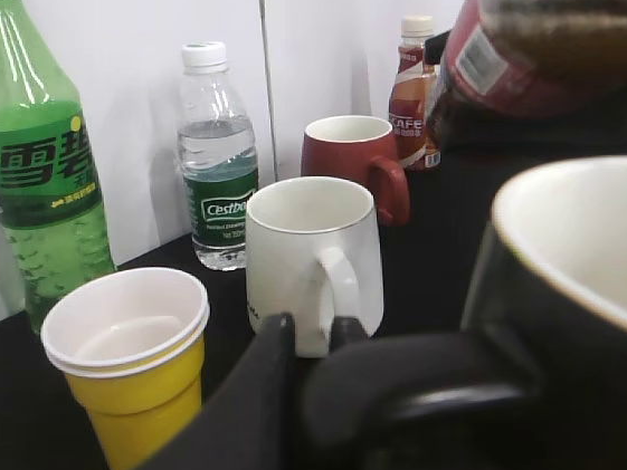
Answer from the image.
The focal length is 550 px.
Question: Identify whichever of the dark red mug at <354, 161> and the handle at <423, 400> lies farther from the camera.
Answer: The dark red mug, it's more distant.

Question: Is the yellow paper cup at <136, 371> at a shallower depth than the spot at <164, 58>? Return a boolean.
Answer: true

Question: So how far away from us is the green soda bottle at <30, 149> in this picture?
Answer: Close to 29.2 cm.

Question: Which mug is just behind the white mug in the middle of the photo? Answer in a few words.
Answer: the red mug

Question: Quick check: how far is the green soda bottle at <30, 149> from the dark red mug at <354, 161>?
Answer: It's about 24.6 cm.

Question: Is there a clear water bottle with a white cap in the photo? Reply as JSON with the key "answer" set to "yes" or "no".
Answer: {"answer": "yes"}

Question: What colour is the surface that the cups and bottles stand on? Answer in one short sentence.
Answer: The surface is black.

